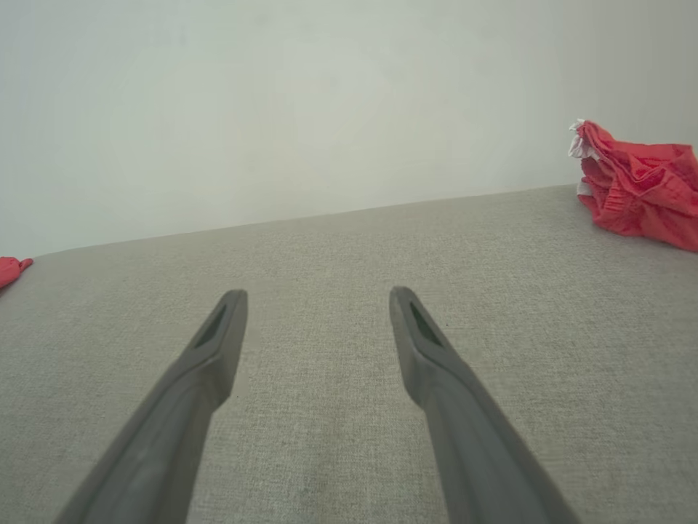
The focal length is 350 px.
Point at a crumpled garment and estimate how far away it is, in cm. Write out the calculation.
Pixel: (672, 192)
Opposite edges: (669, 245), (692, 151)
Apparent size = √((692 - 669)² + (245 - 151)²) = 97 px
Physical size ≈ 6.5 cm
Distance from the camera = focal length · physical size / apparent size = 350 · 6.5 / 97 = 23.5 cm
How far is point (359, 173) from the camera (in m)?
0.59
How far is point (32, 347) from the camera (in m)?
0.31
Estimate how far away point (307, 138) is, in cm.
57.0
